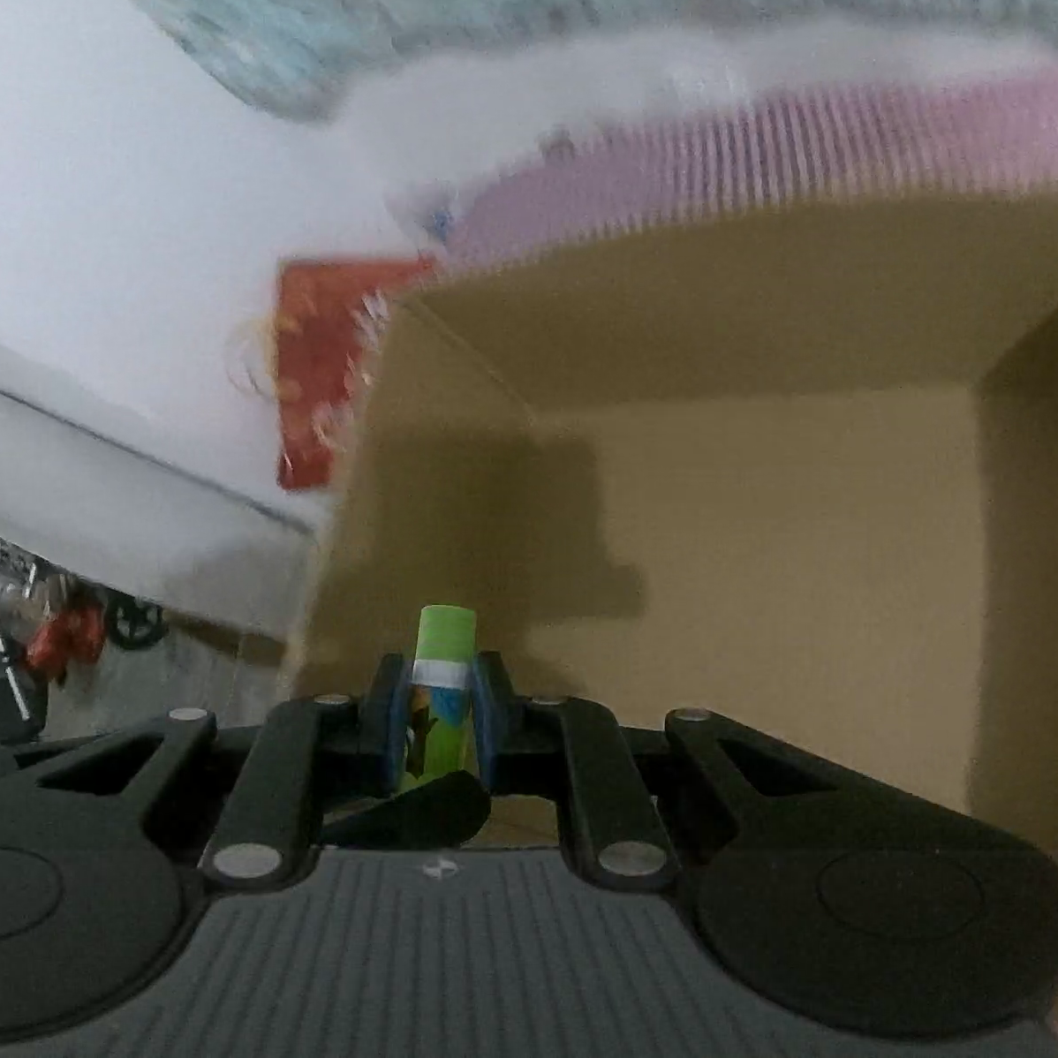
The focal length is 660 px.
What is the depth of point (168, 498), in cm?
91.2
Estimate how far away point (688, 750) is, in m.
0.077
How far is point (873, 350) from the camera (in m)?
0.227
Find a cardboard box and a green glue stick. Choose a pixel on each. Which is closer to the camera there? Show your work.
Cardboard box: pixel (816, 473), depth ≈ 25.1 cm
Green glue stick: pixel (438, 709), depth ≈ 11.9 cm
Compare the depths: 11.9 < 25.1
Closer to the camera: green glue stick
